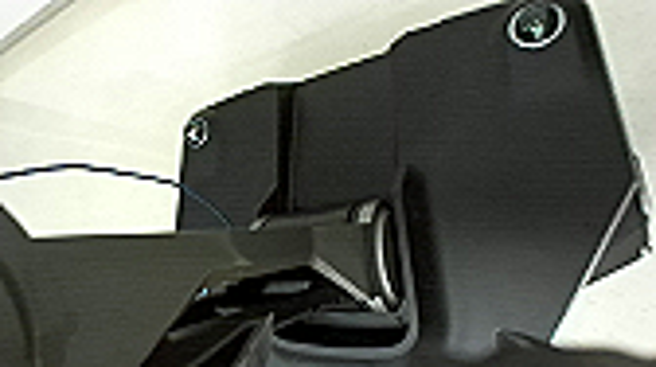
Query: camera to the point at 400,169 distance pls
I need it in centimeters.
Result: 42.9 cm
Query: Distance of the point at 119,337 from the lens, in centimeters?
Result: 15.3 cm
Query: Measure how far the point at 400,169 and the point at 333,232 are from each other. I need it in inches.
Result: 6.0 in
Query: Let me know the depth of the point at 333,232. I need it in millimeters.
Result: 316 mm
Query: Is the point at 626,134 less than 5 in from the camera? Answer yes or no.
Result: No
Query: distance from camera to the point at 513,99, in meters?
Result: 0.395 m
